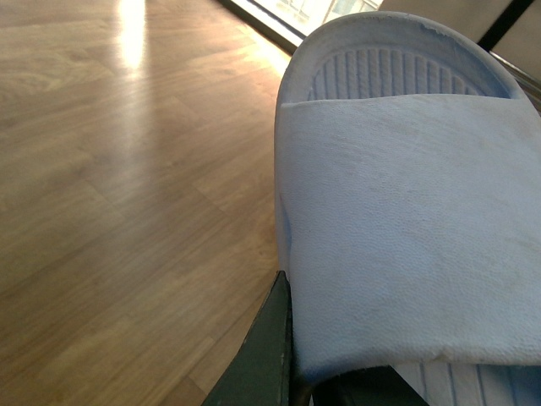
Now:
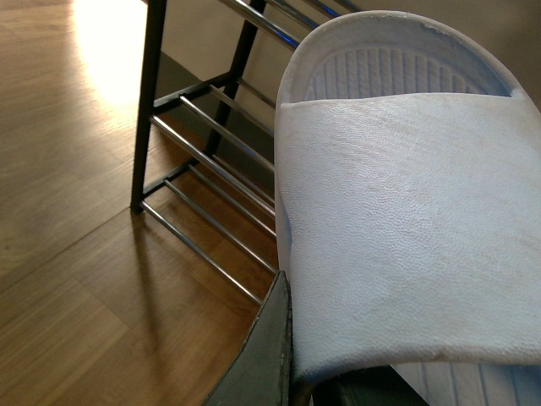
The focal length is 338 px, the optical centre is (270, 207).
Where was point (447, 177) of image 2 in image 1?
moved
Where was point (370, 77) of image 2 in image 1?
moved
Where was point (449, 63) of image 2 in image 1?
moved
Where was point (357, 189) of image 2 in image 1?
moved
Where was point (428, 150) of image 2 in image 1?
moved
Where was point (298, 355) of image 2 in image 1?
on the gripper
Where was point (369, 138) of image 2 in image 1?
moved
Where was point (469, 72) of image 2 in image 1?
moved
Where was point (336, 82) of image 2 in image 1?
moved
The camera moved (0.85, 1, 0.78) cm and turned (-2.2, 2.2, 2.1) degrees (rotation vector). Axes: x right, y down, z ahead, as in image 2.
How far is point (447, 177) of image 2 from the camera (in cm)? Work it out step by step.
Same point in image 1: it moved, so can't triangulate
Depth ≈ 7.8 cm
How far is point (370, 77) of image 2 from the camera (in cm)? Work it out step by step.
Same point in image 1: it moved, so can't triangulate
Depth ≈ 14.2 cm
